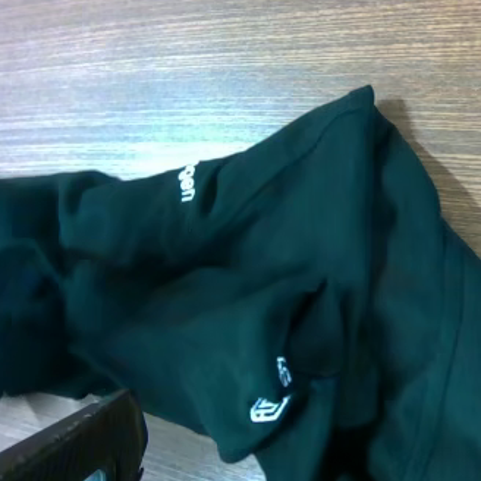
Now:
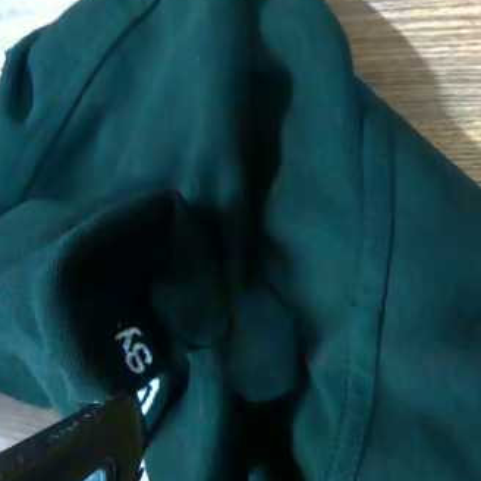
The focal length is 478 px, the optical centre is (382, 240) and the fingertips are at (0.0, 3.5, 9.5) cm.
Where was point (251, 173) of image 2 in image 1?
[371, 269]
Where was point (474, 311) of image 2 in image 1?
out of view
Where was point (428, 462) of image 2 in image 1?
[471, 474]
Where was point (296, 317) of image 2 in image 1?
[382, 368]
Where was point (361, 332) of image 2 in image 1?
[435, 377]
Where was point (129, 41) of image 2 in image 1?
[287, 174]
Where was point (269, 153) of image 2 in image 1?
[379, 257]
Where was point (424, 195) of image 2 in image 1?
[480, 294]
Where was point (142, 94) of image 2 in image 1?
[290, 208]
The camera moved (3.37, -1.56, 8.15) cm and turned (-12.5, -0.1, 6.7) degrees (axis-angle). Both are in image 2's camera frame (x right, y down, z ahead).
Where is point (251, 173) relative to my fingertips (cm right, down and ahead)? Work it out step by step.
In image 1: (371, 269)
Lens distortion: small
Without the rotation = (371, 269) rotated by (12.5, 0.1, -6.7) degrees = (369, 165)
Disparity in x = 369 − 251 = 118 px
Pixels from centre = 369 − 382 = -13 px
Depth = (focal length × move right − pixels from centre × move ahead) / disparity = (478 × 3.37 − (-13) × 8.15) / 118 = (1610.86 − (-105.95)) / 118 = 1716.81 / 118 = 14.5 cm
Right of the camera = (x − centre x) × depth / focal length = (251 − 382) × 14.5 / 478 = -4.0 cm
Down from the camera = (y − centre y) × depth / focal length = (173 − 240) × 14.5 / 478 = -2.0 cm
From the fingertips = (right, down, depth) − fingertips = (-4.0, -2.0, 14.5) − (0.0, 3.5, 9.5) = (-4.0, -5.5, 5.0) cm
Between the fingers? no
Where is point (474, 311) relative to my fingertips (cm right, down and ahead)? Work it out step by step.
In image 1: out of view, so can't triangulate
Depth by eye ≈ 13.8 cm
Right of the camera = (x − centre x) × depth / focal length = (474 − 382) × 13.8 / 478 = 2.7 cm
Down from the camera = (y − centre y) × depth / focal length = (311 − 240) × 13.8 / 478 = 2.0 cm
From the fingertips = (right, down, depth) − fingertips = (2.7, 2.0, 13.8) − (0.0, 3.5, 9.5) = (2.7, -1.5, 4.3) cm
Between the fingers? no
